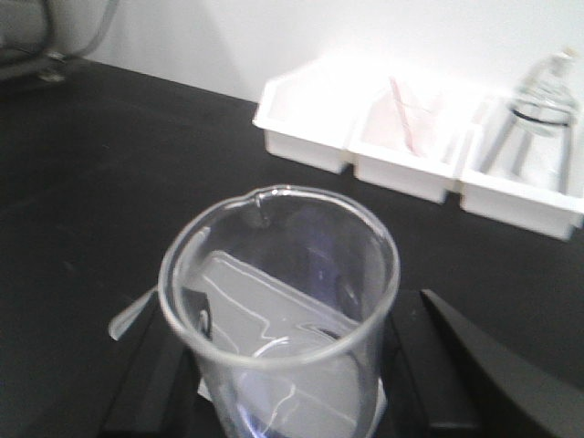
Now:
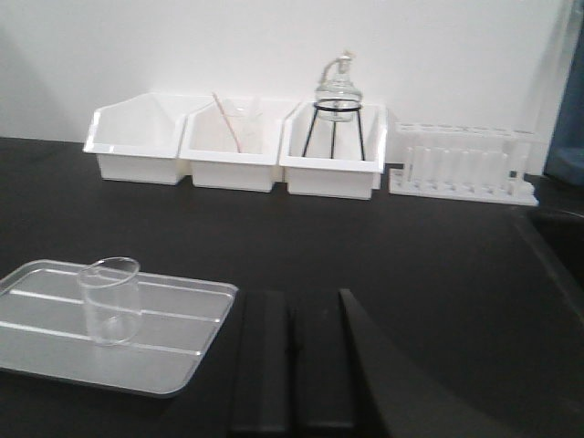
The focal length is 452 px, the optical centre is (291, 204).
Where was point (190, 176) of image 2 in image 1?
[353, 166]
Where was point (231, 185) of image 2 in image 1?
[396, 187]
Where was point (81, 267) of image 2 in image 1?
[247, 270]
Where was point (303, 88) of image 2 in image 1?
[500, 79]
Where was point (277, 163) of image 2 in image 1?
[457, 178]
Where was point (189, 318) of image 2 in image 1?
hidden
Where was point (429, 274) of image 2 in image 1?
out of view
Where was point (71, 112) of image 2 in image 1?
[244, 71]
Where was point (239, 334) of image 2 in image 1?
on the gripper
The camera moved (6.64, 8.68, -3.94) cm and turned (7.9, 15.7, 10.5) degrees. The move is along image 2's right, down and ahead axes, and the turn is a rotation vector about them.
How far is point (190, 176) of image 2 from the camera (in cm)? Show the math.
Match in image 1: (353, 166)
Lens distortion: small
With the camera's turn undone = (353, 166) rotated by (-7.9, -15.7, -10.5) degrees = (227, 229)
Shift in y = 229 - 176 = 53 px
Pixels from centre = 229 - 204 = 25 px
Depth = (focal length * move down - pixels from centre * move ahead) / shift = (452 * 8.68 - 25 * (-3.94)) / 53 = (3923.36 - (-98.5)) / 53 = 4021.86 / 53 = 75.9 cm
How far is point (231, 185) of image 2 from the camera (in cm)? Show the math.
Match in image 1: (396, 187)
Lens distortion: small
With the camera's turn undone = (396, 187) rotated by (-7.9, -15.7, -10.5) degrees = (272, 242)
Shift in y = 242 - 185 = 57 px
Pixels from centre = 242 - 204 = 38 px
Depth = (focal length * move down - pixels from centre * move ahead) / shift = (452 * 8.68 - 38 * (-3.94)) / 57 = (3923.36 - (-149.72)) / 57 = 4073.08 / 57 = 71.5 cm
